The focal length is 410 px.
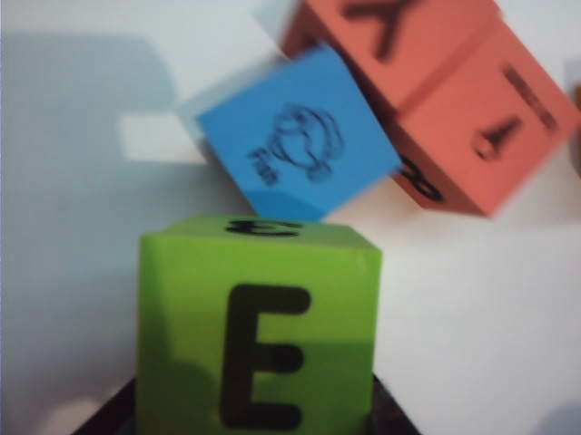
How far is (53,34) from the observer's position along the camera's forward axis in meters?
0.163

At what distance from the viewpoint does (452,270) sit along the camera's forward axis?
200 millimetres

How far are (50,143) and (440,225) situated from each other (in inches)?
6.82

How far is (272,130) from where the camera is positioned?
0.424ft

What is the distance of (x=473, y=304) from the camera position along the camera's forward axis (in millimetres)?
203

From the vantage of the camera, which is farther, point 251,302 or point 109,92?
point 109,92

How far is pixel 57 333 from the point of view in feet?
0.566

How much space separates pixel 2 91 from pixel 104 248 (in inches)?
2.88

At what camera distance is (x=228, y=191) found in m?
0.179

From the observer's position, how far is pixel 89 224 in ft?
0.561

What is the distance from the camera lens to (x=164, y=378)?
0.262 ft

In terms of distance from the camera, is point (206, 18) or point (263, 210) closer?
point (263, 210)

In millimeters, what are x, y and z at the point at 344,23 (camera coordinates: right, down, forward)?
(15, -62, 131)

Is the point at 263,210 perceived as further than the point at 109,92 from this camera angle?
No

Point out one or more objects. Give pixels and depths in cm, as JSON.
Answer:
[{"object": "green block", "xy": [259, 335], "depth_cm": 8.1}]

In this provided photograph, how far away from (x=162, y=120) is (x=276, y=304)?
0.121 metres

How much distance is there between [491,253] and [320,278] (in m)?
0.153

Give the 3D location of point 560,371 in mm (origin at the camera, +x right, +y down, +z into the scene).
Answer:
(136, 79, 214)
